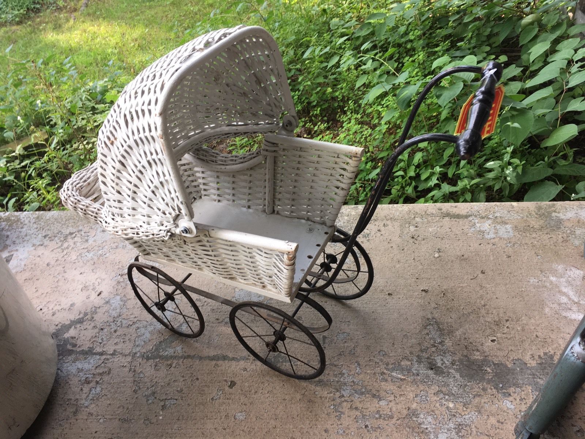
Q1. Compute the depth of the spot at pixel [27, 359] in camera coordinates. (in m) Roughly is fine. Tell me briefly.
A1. About 1.21 m from the camera.

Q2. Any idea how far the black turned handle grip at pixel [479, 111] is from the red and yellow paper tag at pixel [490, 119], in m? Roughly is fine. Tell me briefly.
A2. Just about 0.06 m.

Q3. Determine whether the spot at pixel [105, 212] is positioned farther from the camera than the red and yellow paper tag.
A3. yep

